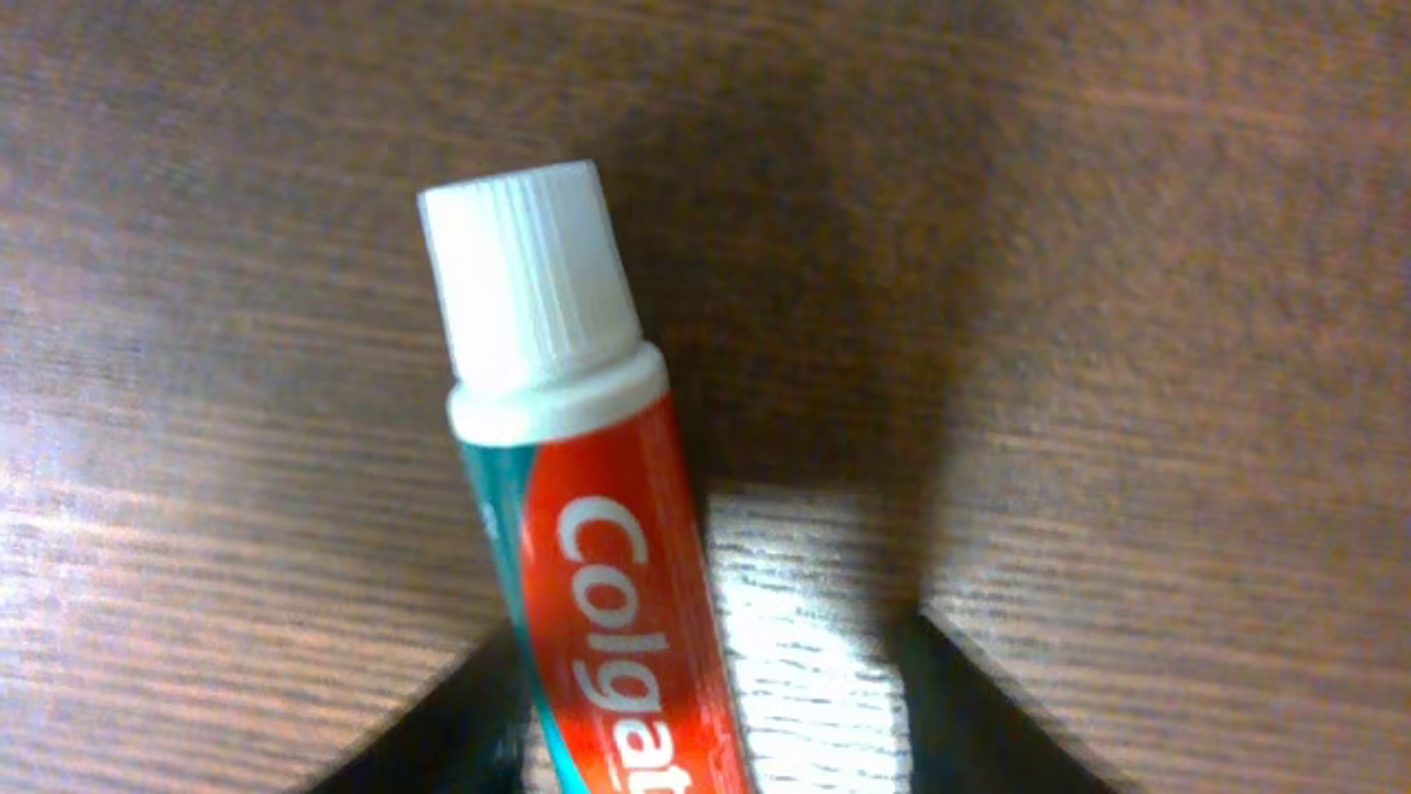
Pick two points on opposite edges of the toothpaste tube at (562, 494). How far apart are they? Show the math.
Actual span ≈ 2.0 cm
Endpoints: (482, 511), (683, 470)
Span in pixels = sqrt((683 - 482)^2 + (511 - 470)^2) = 205 px
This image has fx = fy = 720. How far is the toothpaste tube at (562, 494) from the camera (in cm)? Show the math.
Depth = focal length * actual span / span in pixels = 720 * 2.0 / 205 = 7.0 cm
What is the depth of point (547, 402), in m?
0.065
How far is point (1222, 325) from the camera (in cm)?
8.5
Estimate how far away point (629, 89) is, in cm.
7.7
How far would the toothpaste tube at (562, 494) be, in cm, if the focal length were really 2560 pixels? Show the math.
Depth = focal length * actual span / span in pixels = 2560 * 2.0 / 205 = 25.0 cm
